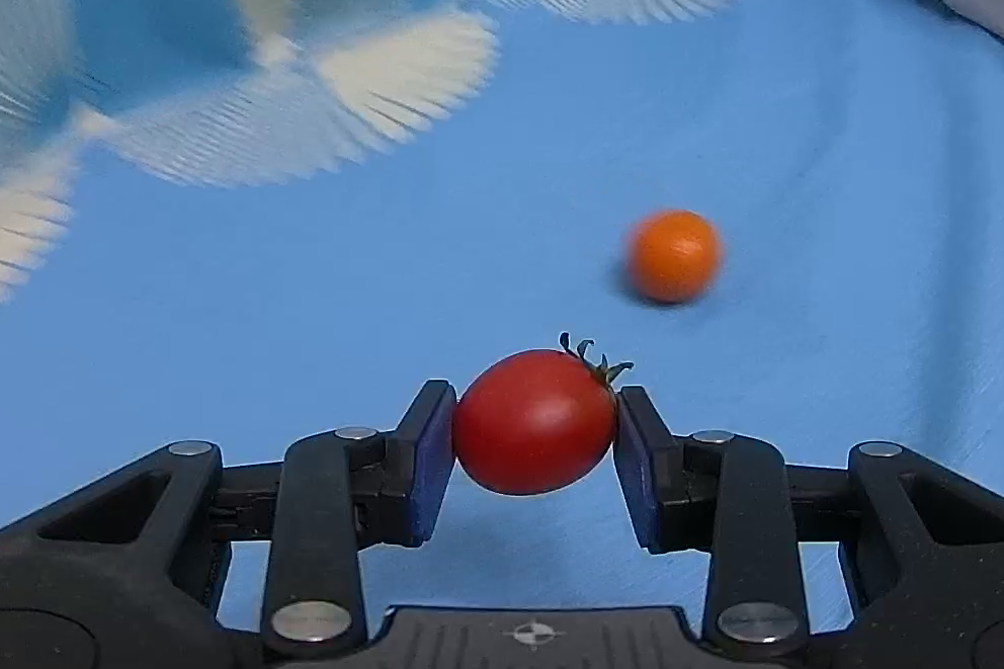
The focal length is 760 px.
**If the small orange fruit located at [675, 251] gets picked up only if it is not closer to the camera than the red tomato located at [534, 420], does the small orange fruit located at [675, 251] get picked up?**
yes

**If the photo were rotated 90 degrees clockwise, which would be further right: the red tomato located at [534, 420] or the small orange fruit located at [675, 251]?**
the small orange fruit

**If you slide a sheet of paper up over the printed photo from its bottom edge, which of the red tomato located at [534, 420] or the small orange fruit located at [675, 251] gets hidden first?**
the red tomato

